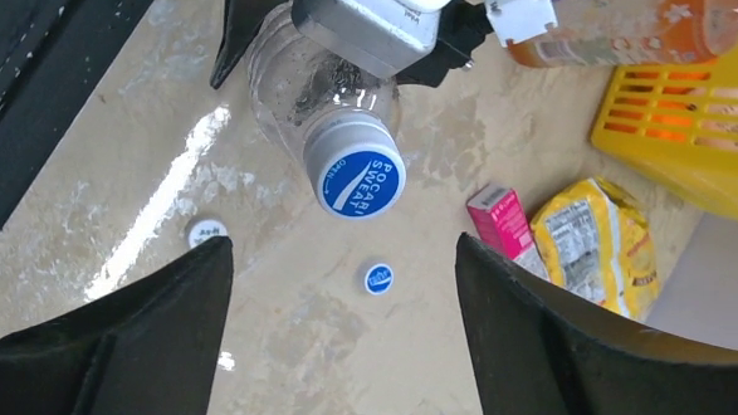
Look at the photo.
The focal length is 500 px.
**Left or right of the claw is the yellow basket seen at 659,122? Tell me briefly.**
Right, that's it.

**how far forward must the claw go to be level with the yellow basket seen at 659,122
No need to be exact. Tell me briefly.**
263 mm along the approach axis.

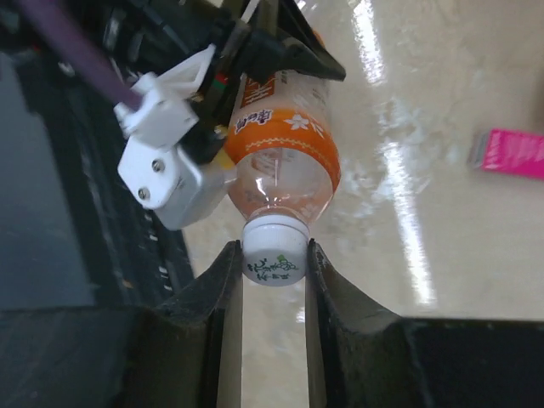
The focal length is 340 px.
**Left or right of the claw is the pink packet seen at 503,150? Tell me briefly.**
Right, that's it.

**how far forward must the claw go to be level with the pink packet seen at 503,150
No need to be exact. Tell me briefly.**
143 mm along the approach axis.

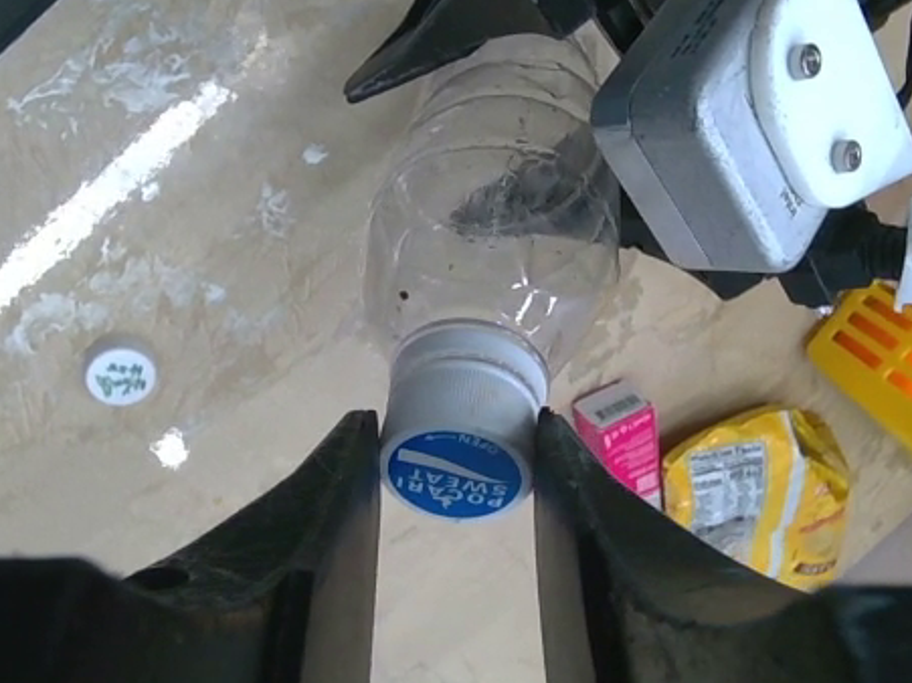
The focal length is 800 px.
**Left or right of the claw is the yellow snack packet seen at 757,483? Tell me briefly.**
Right, that's it.

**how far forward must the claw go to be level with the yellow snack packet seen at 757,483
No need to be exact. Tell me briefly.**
173 mm along the approach axis.

